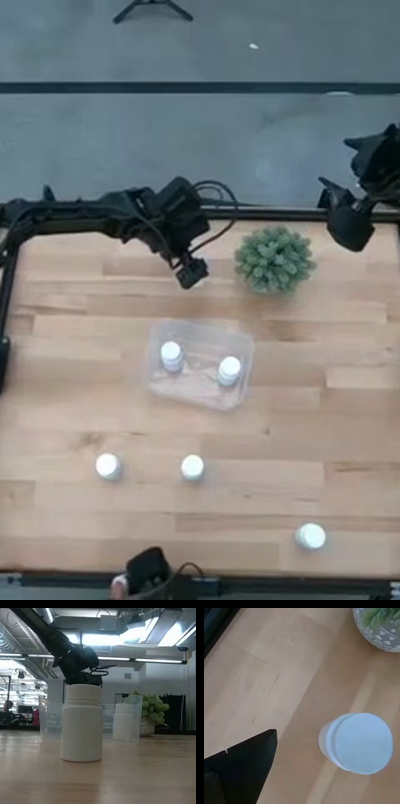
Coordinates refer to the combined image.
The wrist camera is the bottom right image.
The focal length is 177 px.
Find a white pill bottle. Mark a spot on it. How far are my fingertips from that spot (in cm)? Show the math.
Where the fingertips would meet: at (337, 738), depth ≈ 11.0 cm
White pill bottle: at (361, 744), depth ≈ 10.2 cm
Forward = object depth − fingertip depth = 10.2 − 11.0 = -0.8 cm
Right of the fingertips ≈ 1.3 cm
Down from the fingertips ≈ 0.3 cm
Straight-line distance = √(forward² + right² + down²) = √((-0.8)² + 1.3² + 0.3²) = 1.6 cm
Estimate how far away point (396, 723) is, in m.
0.182
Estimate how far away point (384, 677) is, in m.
0.190
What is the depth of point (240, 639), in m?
0.179
